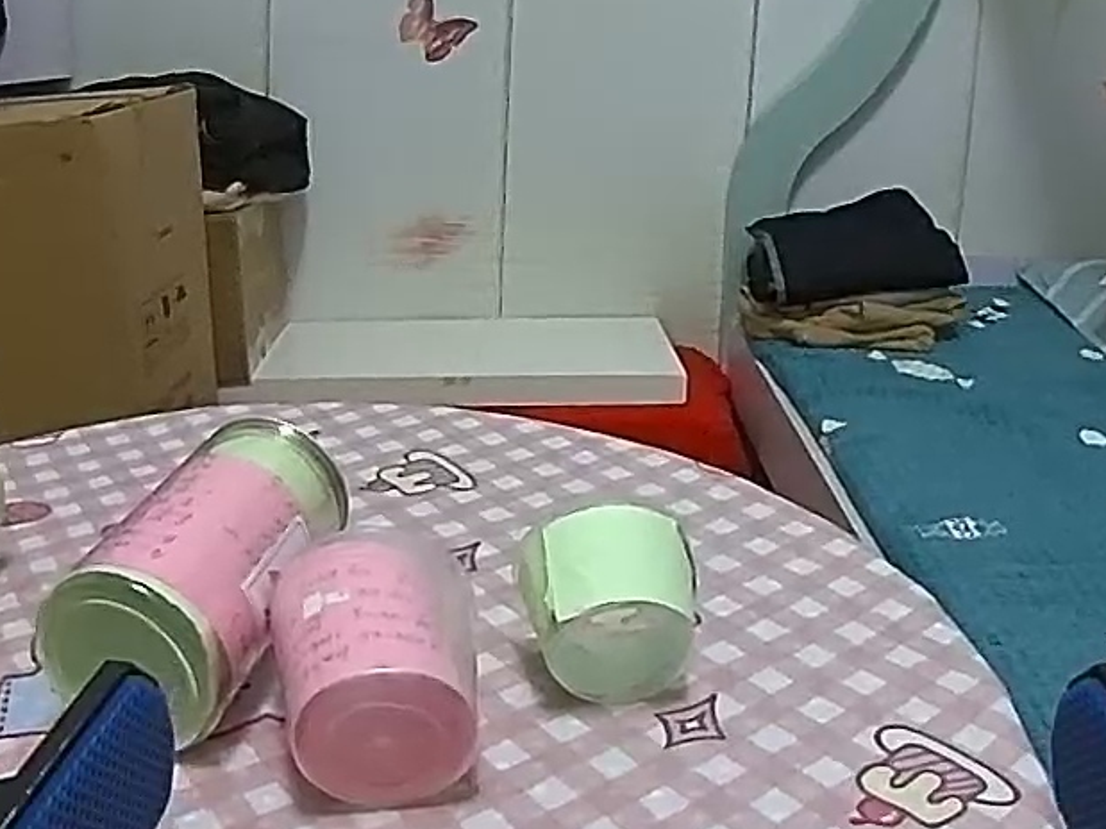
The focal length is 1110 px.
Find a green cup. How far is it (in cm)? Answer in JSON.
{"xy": [608, 577], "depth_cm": 34.8}
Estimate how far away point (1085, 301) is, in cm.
176.1
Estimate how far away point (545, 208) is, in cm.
180.0
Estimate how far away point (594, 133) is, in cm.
176.9
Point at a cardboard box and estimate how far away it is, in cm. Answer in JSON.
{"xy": [242, 240], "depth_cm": 147.8}
